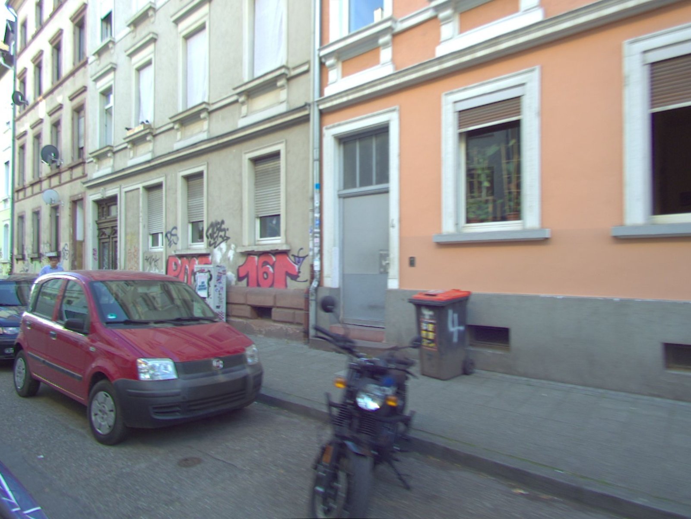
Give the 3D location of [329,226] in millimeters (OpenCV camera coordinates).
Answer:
(-288, -563, 7602)

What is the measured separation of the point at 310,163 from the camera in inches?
311

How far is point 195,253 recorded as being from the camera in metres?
10.3

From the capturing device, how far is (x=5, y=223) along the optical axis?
22.3 metres

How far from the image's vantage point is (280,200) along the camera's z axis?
28.6 ft

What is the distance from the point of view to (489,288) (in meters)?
5.74

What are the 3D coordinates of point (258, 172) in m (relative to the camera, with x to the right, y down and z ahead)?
(-1.86, -1.80, 9.13)

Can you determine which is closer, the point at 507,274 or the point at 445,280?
the point at 507,274

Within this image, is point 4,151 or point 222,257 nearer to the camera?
point 222,257

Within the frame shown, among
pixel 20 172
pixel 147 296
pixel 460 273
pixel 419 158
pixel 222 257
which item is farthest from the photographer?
pixel 20 172

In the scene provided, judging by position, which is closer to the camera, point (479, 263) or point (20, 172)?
point (479, 263)

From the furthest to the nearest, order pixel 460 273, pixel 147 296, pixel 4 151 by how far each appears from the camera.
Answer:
pixel 4 151
pixel 460 273
pixel 147 296

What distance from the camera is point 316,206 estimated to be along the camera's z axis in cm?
755

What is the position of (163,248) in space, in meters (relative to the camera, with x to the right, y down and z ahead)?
(-4.86, -0.29, 11.45)

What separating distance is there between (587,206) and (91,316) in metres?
5.83

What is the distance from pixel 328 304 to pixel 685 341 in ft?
15.8

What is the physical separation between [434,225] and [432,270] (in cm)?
64

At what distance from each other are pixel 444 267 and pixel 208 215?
242 inches

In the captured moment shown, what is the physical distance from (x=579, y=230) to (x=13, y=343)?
6987 millimetres

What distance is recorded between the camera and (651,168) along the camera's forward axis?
4.66m

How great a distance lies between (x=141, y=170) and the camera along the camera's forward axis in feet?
40.0

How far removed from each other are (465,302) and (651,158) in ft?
8.13

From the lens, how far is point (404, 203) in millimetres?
6618
